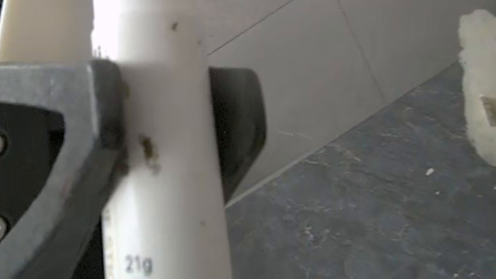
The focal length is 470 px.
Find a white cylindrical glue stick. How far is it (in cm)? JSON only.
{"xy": [165, 228], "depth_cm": 8.1}
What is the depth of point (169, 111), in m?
0.086
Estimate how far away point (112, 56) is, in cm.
9.1
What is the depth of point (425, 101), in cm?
62.3
